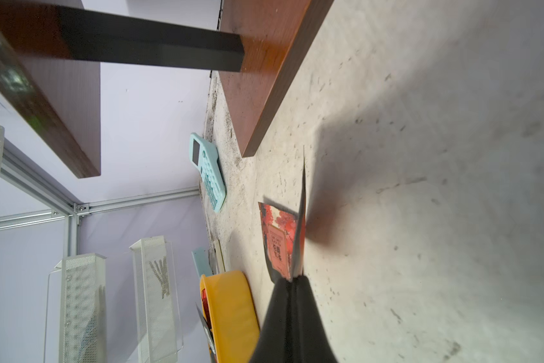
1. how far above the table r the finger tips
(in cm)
5.5 cm
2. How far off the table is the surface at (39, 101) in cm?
15.2 cm
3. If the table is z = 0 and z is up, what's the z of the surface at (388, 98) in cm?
0.0 cm
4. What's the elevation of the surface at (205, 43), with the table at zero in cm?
5.3 cm
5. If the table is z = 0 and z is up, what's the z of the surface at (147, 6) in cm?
9.4 cm
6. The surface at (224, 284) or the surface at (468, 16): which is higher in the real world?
The surface at (224, 284)
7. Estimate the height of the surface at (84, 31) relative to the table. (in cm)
13.5 cm
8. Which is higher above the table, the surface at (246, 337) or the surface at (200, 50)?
The surface at (200, 50)
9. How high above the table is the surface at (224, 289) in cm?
4.0 cm
